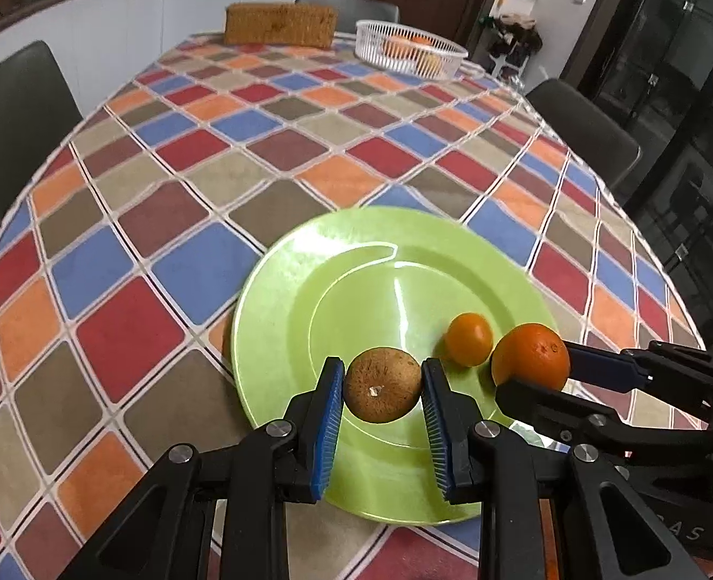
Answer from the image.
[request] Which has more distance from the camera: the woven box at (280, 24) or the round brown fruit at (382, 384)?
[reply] the woven box
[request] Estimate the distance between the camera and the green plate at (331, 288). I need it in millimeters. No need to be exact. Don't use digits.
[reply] two hundred seventeen millimetres
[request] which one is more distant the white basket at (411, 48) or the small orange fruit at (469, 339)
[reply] the white basket
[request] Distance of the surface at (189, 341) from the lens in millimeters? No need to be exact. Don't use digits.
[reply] one hundred eighty-three millimetres
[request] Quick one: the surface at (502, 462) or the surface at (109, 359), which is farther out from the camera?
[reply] the surface at (109, 359)
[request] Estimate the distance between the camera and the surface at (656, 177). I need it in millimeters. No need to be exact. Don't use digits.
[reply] eight hundred ninety millimetres
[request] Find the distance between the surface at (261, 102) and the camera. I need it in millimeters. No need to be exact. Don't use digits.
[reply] three hundred eighty-one millimetres
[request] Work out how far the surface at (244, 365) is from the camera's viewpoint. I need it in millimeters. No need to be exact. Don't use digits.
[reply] one hundred sixty-three millimetres
